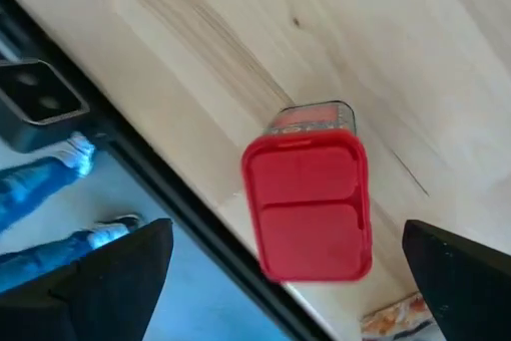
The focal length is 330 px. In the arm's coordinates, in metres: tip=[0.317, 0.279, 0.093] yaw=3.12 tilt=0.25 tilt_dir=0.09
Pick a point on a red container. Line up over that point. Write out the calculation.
Red container: pixel (306, 159)
Where the gripper would land: (300, 207)
Error right in the picture ≈ 0.002 m
Error up in the picture ≈ 0.019 m
Picture right, in the arm's axes = (cos(yaw), sin(yaw)) = (cos(3.12), sin(3.12)) = (-1.000, 0.022)
Picture up, in the arm's axes = (-sin(yaw), cos(yaw)) = (-0.022, -1.000)
Move = error right × picture right + error up × picture up = 0.002 × (-1.000, 0.022) + 0.019 × (-0.022, -1.000) = (-0.002, -0.019) m
Target = tip + move = (0.317, 0.279) + (-0.002, -0.019) = (0.315, 0.260) m
Distance to move = √((-0.002)² + (-0.019)²) = 0.019 m
Lined up before moving (within 0.02 m)? 0.019 < 0.02, so yes
